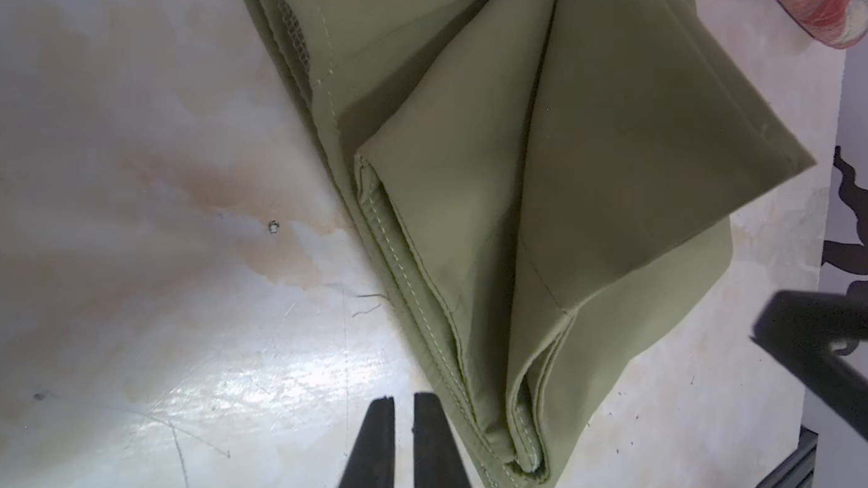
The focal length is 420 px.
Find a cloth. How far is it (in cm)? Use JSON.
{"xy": [546, 133], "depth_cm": 14.9}
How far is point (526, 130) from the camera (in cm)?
15.6
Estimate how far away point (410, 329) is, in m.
0.156
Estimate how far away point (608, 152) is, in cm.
13.6
